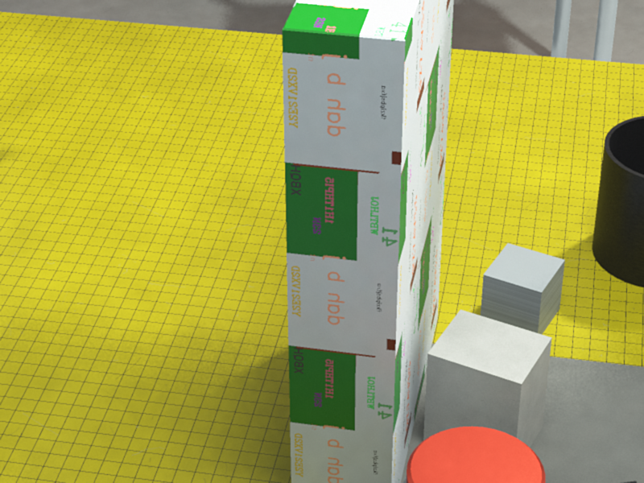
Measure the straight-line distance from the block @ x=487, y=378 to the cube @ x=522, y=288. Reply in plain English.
Measured point to point, the block @ x=487, y=378 and the cube @ x=522, y=288 are 0.133 m apart.
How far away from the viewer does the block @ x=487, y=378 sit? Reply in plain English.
From where the picture was taken, the block @ x=487, y=378 is about 0.865 m away.
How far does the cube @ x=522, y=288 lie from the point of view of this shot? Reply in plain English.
The range from the camera to the cube @ x=522, y=288 is 0.984 m.
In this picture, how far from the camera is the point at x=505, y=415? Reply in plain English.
From the viewpoint of this photo, the point at x=505, y=415 is 0.874 m away.
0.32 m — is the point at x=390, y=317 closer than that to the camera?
No
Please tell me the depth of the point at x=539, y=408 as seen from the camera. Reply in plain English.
From the lens, the point at x=539, y=408 is about 0.910 m away.
